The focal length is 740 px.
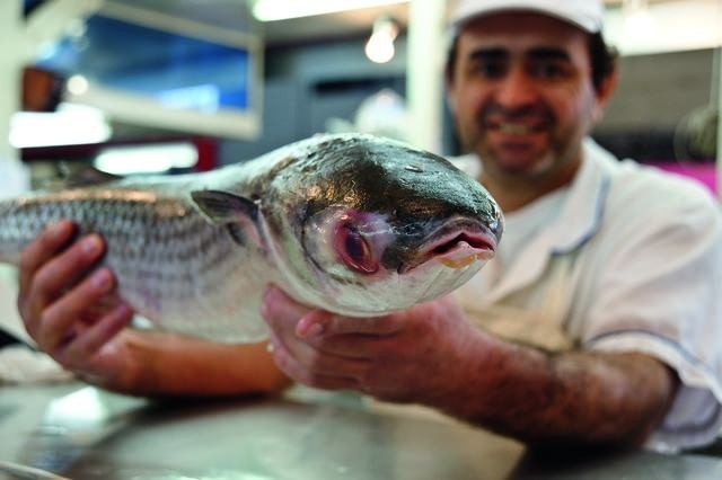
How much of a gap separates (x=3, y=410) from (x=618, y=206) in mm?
1180

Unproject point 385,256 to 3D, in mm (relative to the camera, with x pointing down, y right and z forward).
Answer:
(12, 18, 539)

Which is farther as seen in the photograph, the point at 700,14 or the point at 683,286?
the point at 700,14

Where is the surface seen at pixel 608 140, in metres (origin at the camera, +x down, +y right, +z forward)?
(-0.54, 1.33, 3.99)

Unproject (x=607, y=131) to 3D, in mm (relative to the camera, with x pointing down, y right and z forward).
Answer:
(-594, 1346, 4039)

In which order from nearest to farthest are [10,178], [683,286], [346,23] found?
[683,286], [10,178], [346,23]

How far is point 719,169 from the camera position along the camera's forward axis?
282 centimetres

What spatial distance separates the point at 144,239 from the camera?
38.8 inches

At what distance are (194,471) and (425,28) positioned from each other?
2.12 m

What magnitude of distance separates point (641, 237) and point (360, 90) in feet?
13.5

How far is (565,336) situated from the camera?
1.42 m

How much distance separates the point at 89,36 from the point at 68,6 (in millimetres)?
2720

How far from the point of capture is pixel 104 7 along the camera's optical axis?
196 inches

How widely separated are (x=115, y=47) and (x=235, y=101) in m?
0.92

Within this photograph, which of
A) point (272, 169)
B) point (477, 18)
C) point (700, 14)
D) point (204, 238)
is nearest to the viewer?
point (272, 169)

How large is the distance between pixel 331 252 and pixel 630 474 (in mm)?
572

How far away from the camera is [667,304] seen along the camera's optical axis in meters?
1.24

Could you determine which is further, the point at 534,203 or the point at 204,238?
the point at 534,203

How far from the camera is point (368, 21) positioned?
5117mm

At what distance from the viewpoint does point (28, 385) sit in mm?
1455

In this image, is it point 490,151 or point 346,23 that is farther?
point 346,23

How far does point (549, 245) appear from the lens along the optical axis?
1485mm

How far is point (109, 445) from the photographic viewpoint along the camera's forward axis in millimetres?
1033
